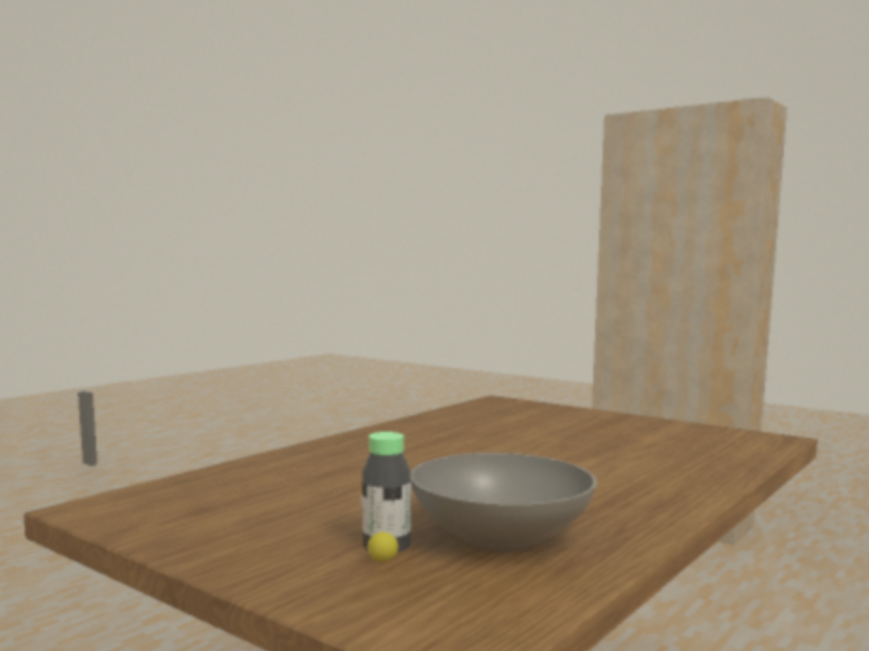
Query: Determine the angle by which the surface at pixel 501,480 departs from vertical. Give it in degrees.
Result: 36 deg.
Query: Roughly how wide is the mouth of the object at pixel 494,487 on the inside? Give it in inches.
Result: 6.4 in.
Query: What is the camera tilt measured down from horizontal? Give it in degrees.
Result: 5 deg.
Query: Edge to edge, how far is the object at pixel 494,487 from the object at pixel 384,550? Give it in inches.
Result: 1.5 in.
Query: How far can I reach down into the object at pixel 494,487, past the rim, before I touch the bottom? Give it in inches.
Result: 2.3 in.
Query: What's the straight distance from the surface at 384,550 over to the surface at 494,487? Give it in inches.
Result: 6.7 in.
